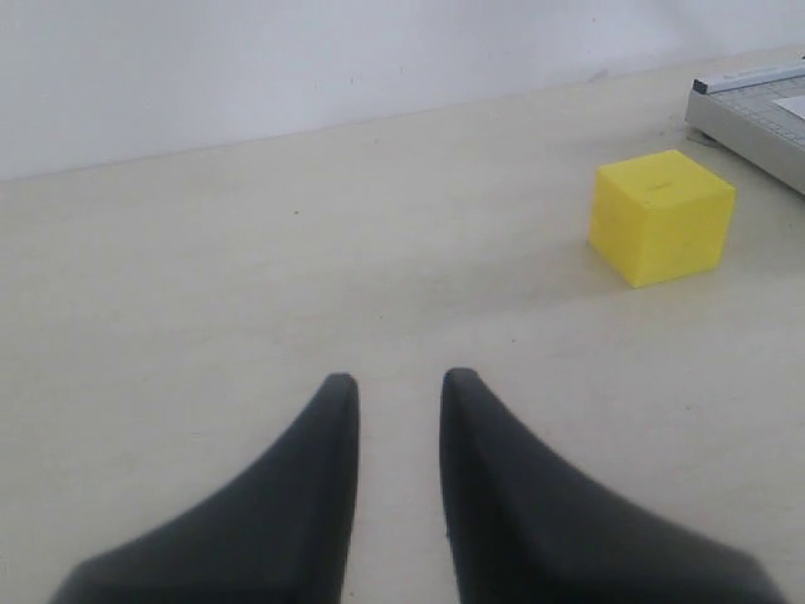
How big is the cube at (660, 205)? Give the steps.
Actual size: about 8.6 cm
Endpoints: (648, 154), (677, 278)
Apparent size = sqrt((677 - 648)^2 + (278 - 154)^2) = 127 px
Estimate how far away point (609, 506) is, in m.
0.070
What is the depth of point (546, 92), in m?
0.680
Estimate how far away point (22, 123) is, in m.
0.593
